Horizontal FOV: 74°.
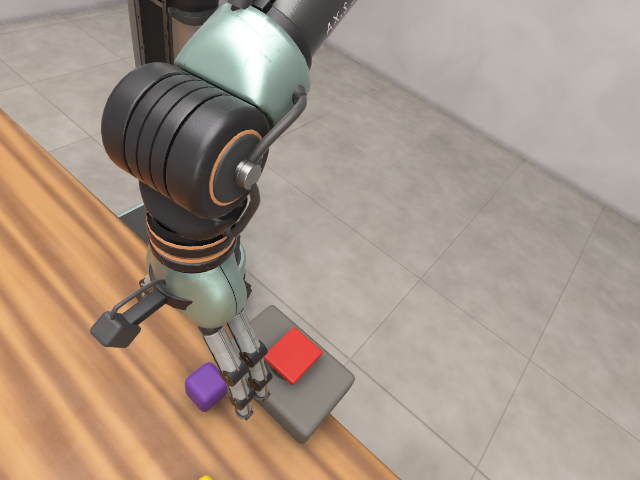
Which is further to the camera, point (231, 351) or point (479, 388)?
point (479, 388)

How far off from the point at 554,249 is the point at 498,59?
110.1 cm

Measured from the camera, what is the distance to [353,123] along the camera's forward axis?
94.74 inches

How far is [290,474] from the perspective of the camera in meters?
0.495

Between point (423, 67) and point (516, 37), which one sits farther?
point (423, 67)

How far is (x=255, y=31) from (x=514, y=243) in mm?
2031

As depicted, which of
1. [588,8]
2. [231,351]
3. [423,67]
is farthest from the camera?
[423,67]

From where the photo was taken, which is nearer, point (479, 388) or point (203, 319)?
point (203, 319)

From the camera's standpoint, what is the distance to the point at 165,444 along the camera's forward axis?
0.489 metres

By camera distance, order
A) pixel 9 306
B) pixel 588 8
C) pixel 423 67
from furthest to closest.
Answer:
pixel 423 67 → pixel 588 8 → pixel 9 306

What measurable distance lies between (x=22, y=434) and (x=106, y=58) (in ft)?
7.795

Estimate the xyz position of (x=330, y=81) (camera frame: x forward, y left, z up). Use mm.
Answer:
(2666, -66, 998)

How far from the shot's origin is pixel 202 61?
234 mm

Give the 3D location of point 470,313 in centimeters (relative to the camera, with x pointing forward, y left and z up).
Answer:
(168.3, -59.8, -29.2)

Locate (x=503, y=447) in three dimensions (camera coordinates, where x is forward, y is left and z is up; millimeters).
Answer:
(1355, -587, -664)

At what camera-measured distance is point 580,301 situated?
6.072 ft

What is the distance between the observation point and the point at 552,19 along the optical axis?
2.104m

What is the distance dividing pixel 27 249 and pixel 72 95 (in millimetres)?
1792

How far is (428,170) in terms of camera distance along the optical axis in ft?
7.405

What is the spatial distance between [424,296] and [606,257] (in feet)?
3.532

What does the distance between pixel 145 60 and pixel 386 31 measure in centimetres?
217.8

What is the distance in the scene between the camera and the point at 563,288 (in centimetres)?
188.2

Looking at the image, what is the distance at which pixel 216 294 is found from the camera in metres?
0.301
